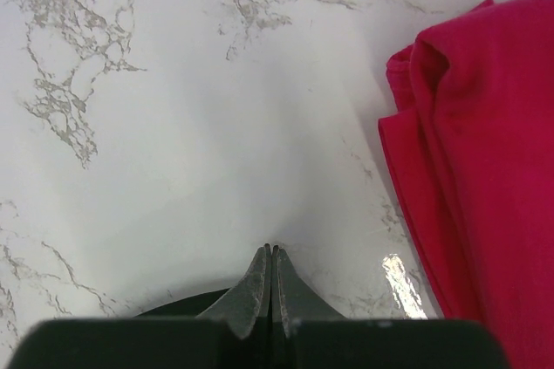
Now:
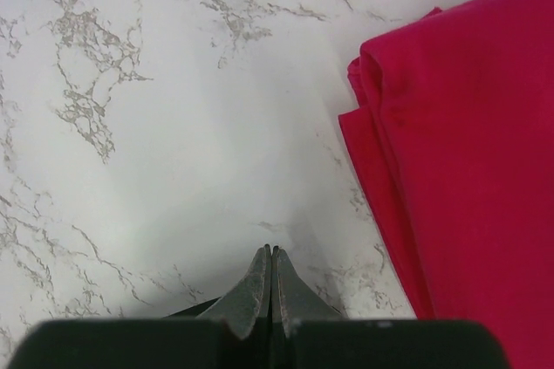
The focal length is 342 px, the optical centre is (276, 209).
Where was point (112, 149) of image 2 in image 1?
[93, 151]
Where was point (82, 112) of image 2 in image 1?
[57, 106]
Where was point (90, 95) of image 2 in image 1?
[68, 86]
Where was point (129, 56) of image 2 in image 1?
[117, 41]
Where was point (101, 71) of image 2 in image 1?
[82, 58]
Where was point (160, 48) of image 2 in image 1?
[156, 33]
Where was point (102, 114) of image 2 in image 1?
[82, 109]
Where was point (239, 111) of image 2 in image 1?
[251, 110]
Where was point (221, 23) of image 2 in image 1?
[230, 7]
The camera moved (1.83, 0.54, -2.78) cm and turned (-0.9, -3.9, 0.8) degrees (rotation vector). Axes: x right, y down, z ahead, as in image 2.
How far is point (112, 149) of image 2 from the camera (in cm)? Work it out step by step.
In image 1: (93, 151)
Lens distortion: small
With the camera's turn undone = (93, 151) rotated by (0.9, 3.9, -0.8) degrees = (121, 150)
Parallax in x = 121 - 112 = 9 px, too small to triangulate
Estimated depth ≈ 20.1 cm
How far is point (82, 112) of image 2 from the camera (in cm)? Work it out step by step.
In image 1: (57, 106)
Lens distortion: small
With the camera's turn undone = (57, 106) rotated by (0.9, 3.9, -0.8) degrees = (86, 107)
Parallax in y = 107 - 112 = -5 px, too small to triangulate
Estimated depth ≈ 20.5 cm
